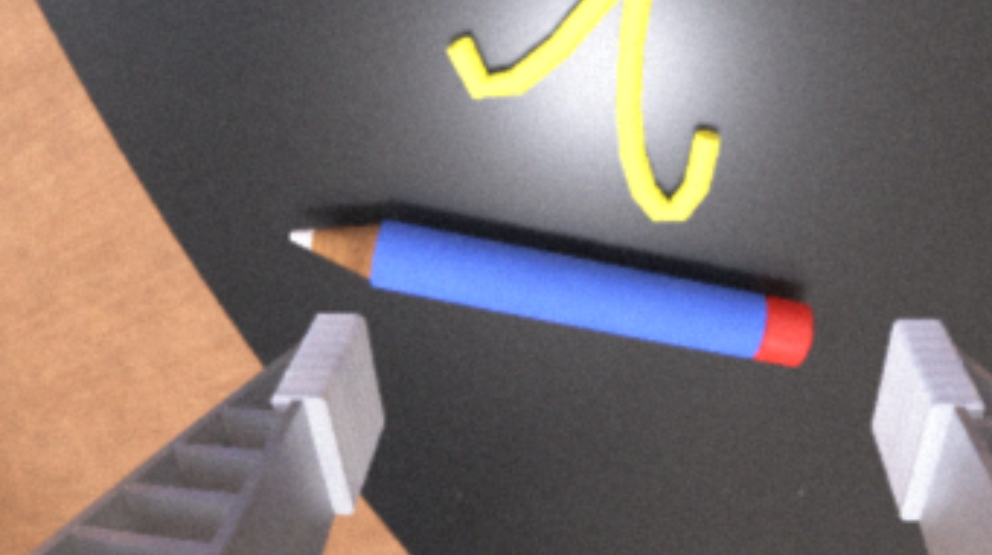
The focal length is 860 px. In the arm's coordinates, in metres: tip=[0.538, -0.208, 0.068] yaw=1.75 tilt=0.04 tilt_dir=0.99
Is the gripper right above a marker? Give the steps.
Marker: at (568, 289)
Where the gripper would land: (617, 78)
Error right in the image ≈ -0.013 m
Error up in the image ≈ -0.055 m
Image right, in the arm's axes = (cos(yaw), sin(yaw)) = (cos(1.75), sin(1.75)) = (-0.178, 0.984)
Image up, in the arm's axes = (-sin(yaw), cos(yaw)) = (-0.984, -0.178)
Move = error right × image right + error up × image up = -0.013 × (-0.178, 0.984) + (-0.055) × (-0.984, -0.178) = (0.056, -0.003) m
New position = tip + move = (0.538, -0.208) + (0.056, -0.003) = (0.594, -0.211) m
Length of the move = √(0.056² + (-0.003)²) = 0.056 m
Lined up (within 0.02 m)? 0.056 ≥ 0.02, so no
